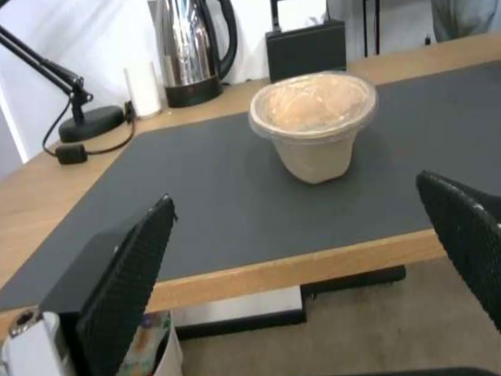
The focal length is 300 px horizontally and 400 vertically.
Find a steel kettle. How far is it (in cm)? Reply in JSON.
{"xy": [195, 67], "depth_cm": 71.6}
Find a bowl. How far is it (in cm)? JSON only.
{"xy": [314, 114], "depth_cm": 41.3}
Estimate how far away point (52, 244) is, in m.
0.321
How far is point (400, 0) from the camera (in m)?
2.605
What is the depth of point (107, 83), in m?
0.870
